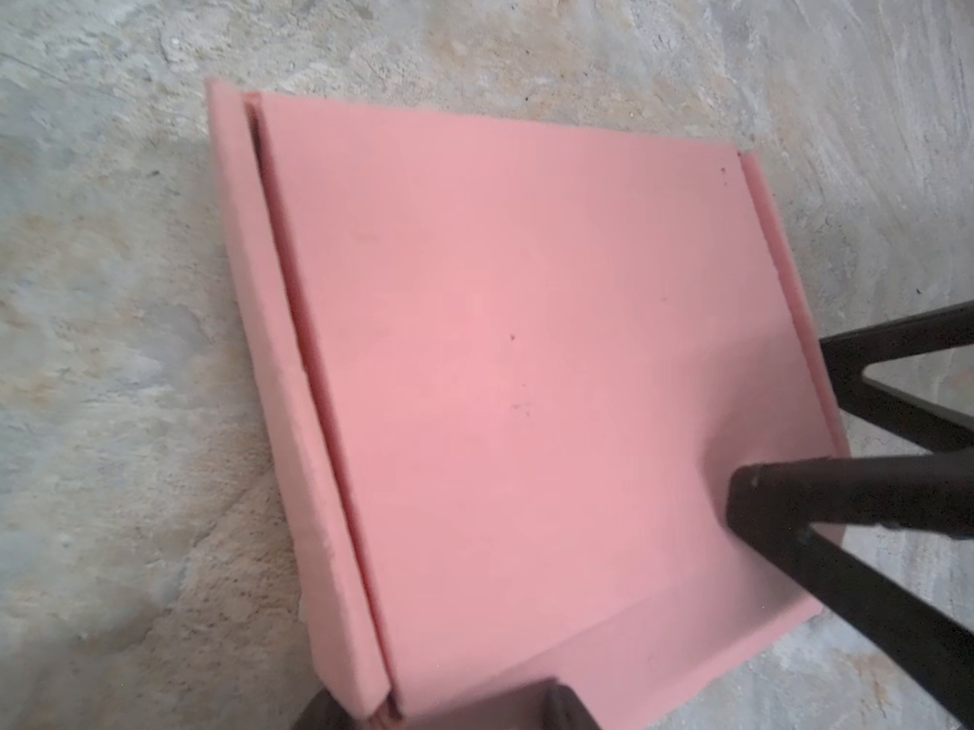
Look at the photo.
### Please give the horizontal and the vertical move that line up the jaws with the pink paper box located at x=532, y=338. Answer in a sentence.
To center the pink paper box on the tool axis, the gripper moves 20 millimeters to the right and 58 millimeters up.

### How far off is the pink paper box from whoever took this picture? Answer in a sentence.
The pink paper box sits 103 millimeters from the camera.

